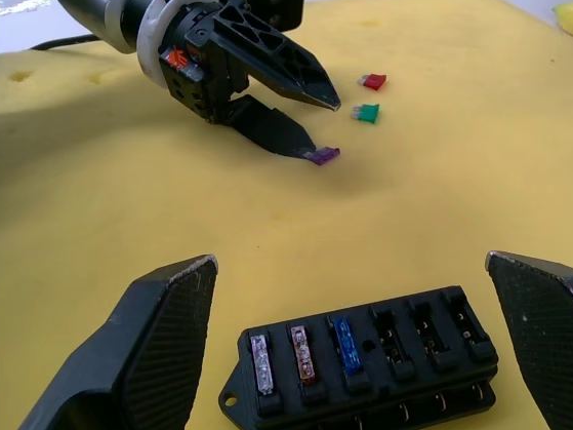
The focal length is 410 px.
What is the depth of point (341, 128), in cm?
28.4
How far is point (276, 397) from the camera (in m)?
0.133
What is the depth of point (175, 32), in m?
0.236
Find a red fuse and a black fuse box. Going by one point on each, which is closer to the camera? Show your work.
Red fuse: pixel (373, 80), depth ≈ 32.4 cm
Black fuse box: pixel (369, 367), depth ≈ 14.6 cm
Comparison: 14.6 < 32.4
Closer: black fuse box
